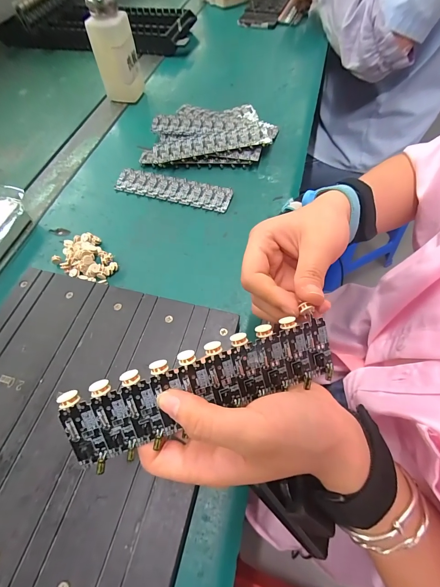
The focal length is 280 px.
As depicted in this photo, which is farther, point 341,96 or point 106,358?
point 341,96

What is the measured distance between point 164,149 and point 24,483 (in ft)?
1.267

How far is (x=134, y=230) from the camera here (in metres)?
0.341

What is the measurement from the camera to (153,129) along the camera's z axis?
0.402 metres

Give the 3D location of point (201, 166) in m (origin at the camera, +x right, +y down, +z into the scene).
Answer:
(-0.026, -0.175, 0.389)

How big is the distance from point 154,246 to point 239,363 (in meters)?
0.209

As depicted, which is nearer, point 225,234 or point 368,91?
point 225,234

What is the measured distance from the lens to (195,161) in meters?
0.385

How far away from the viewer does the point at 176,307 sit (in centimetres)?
27.0

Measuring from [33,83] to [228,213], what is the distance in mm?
482

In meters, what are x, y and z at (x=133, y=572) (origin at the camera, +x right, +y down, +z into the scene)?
(-0.054, 0.175, 0.177)

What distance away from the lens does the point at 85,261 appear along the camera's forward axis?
0.998 feet

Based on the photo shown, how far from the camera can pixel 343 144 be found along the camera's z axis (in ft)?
2.233

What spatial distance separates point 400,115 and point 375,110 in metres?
0.061

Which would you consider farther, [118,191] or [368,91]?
[368,91]

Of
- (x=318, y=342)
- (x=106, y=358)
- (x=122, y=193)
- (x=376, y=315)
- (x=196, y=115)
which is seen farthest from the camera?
(x=196, y=115)

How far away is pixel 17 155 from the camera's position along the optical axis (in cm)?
42.3

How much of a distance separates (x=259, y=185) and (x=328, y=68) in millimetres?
477

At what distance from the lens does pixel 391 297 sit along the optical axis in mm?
260

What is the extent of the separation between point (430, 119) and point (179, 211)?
66.1 centimetres

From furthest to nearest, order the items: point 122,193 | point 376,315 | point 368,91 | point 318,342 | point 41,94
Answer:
point 368,91
point 41,94
point 122,193
point 376,315
point 318,342

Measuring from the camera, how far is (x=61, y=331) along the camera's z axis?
0.259 m

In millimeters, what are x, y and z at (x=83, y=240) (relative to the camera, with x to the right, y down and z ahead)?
(-154, -60, 319)
